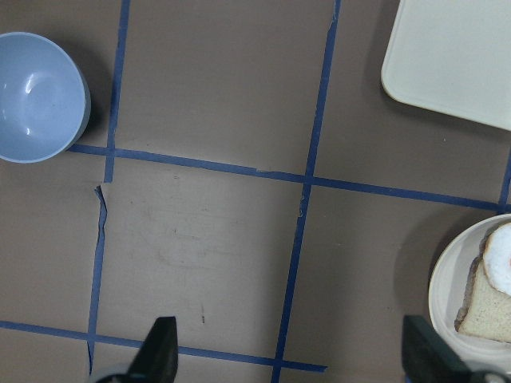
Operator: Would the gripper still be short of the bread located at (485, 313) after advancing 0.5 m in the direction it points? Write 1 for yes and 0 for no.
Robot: 0
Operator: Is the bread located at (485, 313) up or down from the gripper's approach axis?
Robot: down
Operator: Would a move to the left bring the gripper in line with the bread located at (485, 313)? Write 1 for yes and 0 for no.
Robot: 0
